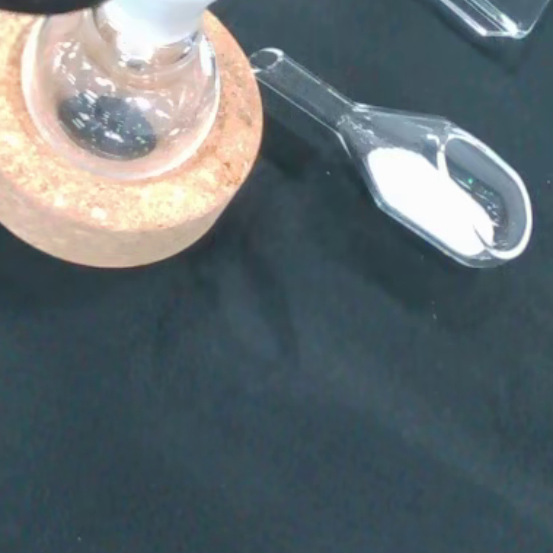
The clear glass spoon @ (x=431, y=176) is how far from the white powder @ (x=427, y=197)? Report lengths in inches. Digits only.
0.3
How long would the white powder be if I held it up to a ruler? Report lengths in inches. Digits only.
1.8
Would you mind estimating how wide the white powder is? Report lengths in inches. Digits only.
0.7
